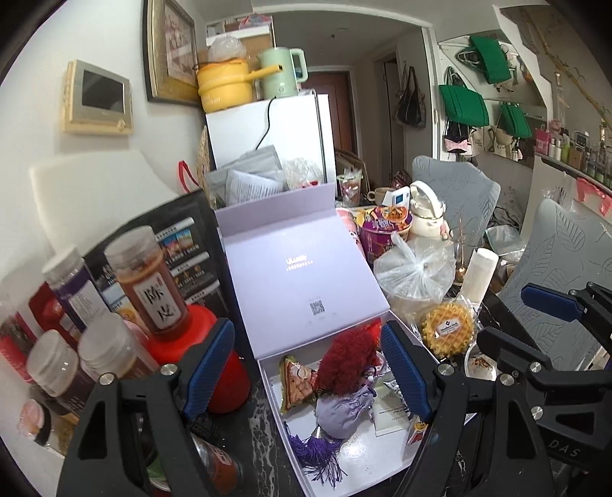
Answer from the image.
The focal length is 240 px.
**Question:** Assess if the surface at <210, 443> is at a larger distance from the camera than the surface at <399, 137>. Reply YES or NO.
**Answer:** NO

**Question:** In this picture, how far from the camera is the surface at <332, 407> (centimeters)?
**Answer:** 24.0 cm

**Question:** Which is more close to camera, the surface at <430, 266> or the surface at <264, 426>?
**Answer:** The surface at <264, 426>

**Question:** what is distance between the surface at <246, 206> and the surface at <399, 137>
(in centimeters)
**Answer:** 280.9 cm

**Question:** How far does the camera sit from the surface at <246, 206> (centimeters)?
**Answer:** 38.5 cm

